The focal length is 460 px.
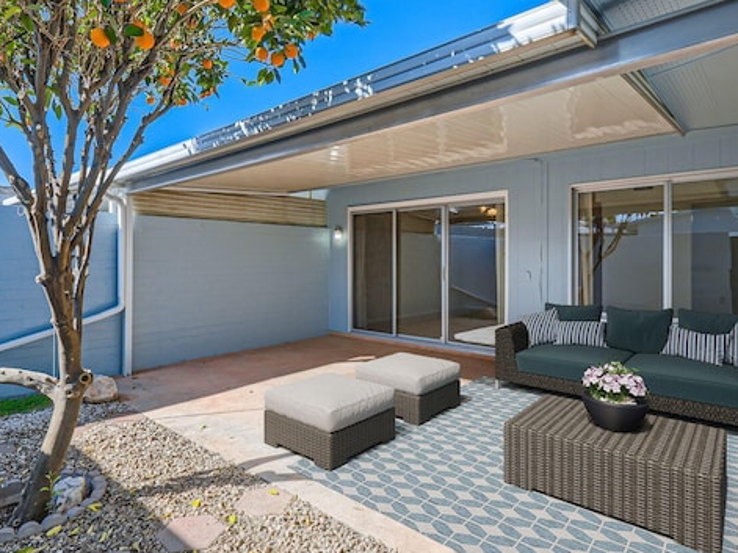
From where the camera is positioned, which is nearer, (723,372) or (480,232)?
(723,372)

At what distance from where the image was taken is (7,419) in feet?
14.4

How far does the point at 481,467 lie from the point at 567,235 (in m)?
4.00

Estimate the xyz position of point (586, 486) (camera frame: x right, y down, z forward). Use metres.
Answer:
(1.33, 1.28, 2.87)

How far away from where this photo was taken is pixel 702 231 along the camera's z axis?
18.2 feet

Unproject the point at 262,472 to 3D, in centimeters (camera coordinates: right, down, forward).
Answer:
(-78, 142, 333)

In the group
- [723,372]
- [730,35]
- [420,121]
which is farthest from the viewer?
[723,372]

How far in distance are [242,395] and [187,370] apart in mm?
1577

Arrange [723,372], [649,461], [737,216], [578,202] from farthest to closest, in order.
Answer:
[578,202] > [737,216] > [723,372] > [649,461]

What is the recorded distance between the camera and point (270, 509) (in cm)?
281

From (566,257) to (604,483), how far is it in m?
4.07

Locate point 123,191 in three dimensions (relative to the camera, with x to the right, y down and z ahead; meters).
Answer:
(-3.44, -1.18, 6.26)

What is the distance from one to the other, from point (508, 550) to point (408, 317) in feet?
19.3

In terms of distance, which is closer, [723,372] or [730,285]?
[723,372]

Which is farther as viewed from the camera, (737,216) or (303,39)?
(737,216)

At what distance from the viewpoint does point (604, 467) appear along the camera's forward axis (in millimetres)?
2792

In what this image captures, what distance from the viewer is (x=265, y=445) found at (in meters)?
3.81

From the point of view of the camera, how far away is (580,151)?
6111 millimetres

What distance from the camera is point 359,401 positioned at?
3.59m

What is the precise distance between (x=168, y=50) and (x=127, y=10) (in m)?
0.63

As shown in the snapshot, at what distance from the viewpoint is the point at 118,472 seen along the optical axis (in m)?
3.24

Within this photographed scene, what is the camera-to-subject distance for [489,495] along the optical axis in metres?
3.02

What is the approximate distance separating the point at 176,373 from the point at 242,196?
3120mm
